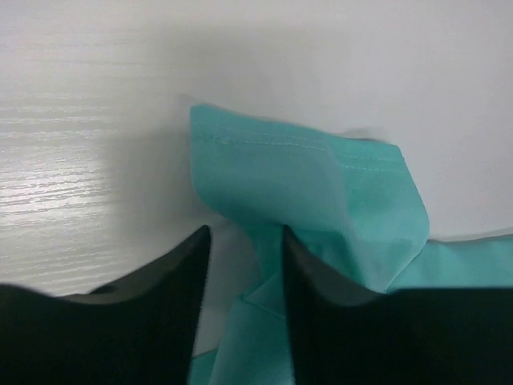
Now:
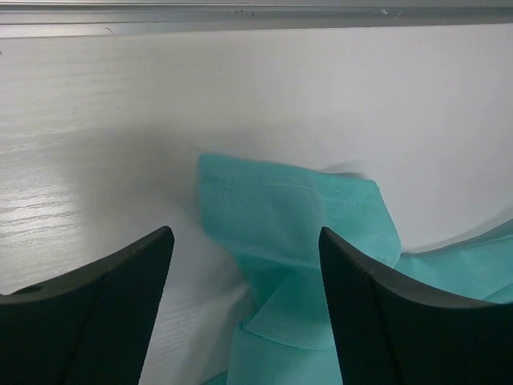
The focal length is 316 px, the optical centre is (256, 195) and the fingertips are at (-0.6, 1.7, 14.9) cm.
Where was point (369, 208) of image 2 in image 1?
[394, 178]
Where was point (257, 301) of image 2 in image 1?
[262, 275]
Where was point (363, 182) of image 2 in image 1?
[386, 147]
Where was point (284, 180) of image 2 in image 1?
[292, 140]
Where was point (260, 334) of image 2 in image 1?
[263, 306]
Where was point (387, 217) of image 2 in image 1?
[414, 191]
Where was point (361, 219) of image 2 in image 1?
[384, 190]
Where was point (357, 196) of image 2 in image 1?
[378, 163]
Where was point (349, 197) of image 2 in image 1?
[370, 165]
